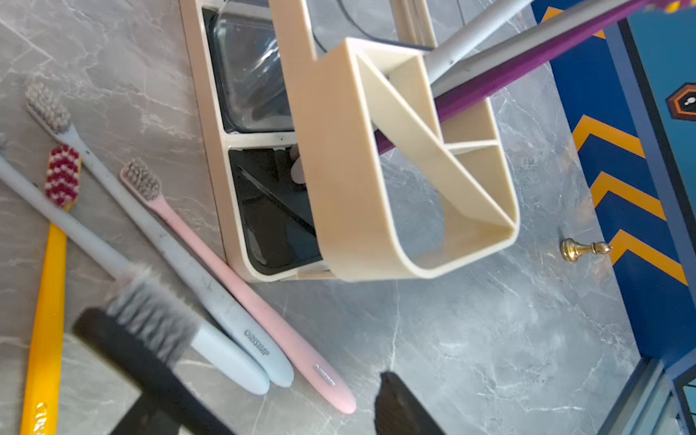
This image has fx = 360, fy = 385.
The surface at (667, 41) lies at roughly 542 millimeters from the camera.
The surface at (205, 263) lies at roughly 181 millimeters from the camera.
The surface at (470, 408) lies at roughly 316 millimeters from the camera.
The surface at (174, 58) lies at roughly 184 millimeters from the camera.
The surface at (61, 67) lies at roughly 145 millimeters from the camera.
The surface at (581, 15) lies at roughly 133 millimeters from the camera.
